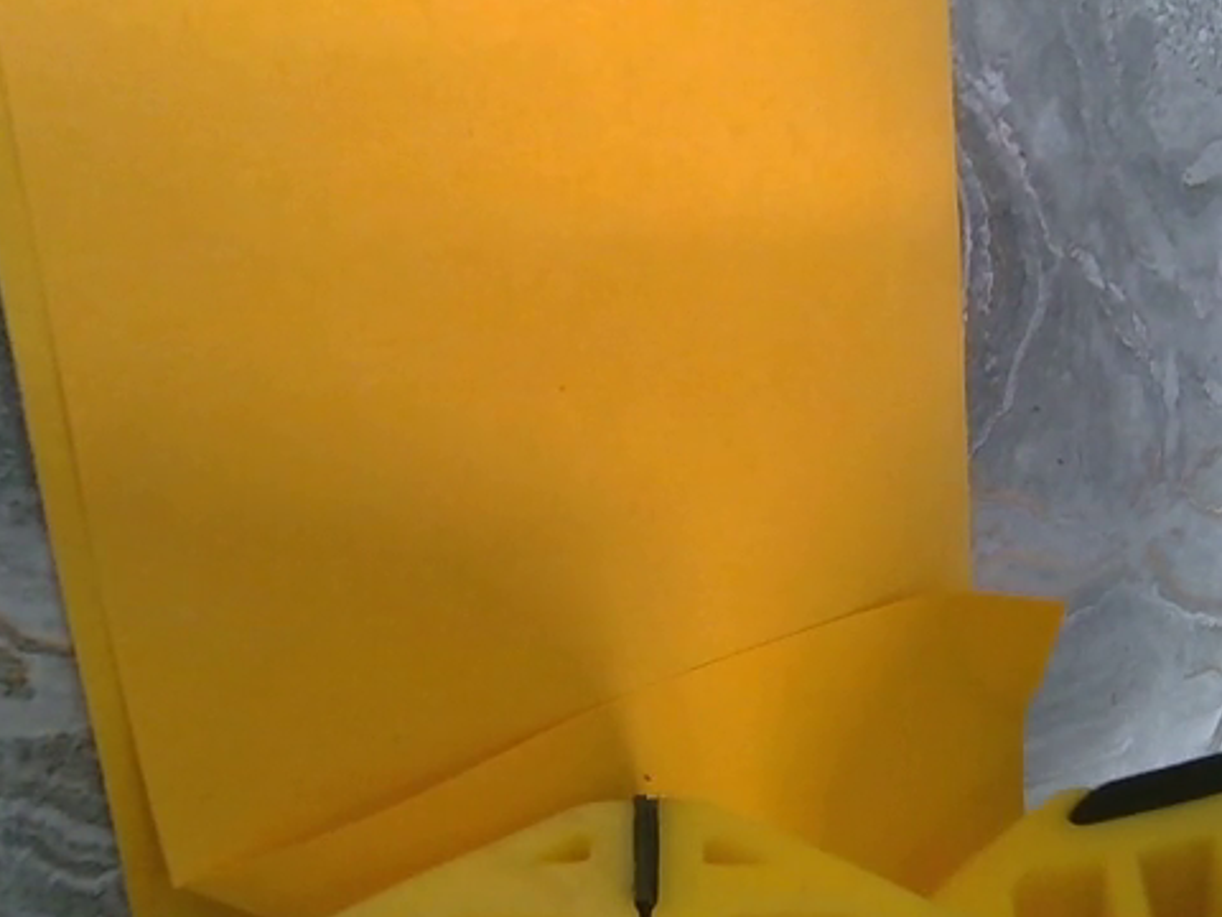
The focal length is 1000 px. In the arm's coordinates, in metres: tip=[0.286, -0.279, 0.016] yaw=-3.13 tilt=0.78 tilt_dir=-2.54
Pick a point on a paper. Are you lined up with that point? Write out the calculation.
Paper: at (487, 309)
Going straight down, the gripper lands at: (619, 849)
Error right in the image ≈ -0.015 m
Error up in the image ≈ 0.050 m
Image right, in the arm's axes = (cos(yaw), sin(yaw)) = (cos(-3.13), sin(-3.13)) = (-1.000, -0.012)
Image up, in the arm's axes = (-sin(yaw), cos(yaw)) = (0.012, -1.000)
Move = error right · image right + error up · image up = -0.015 · (-1.000, -0.012) + 0.050 · (0.012, -1.000) = (0.016, -0.050) m
Target = tip + move = (0.286, -0.279) + (0.016, -0.050) = (0.302, -0.329) m
Distance to move = √(0.016² + (-0.050)²) = 0.052 m
Lined up (within 0.02 m)? 0.052 ≥ 0.02, so no
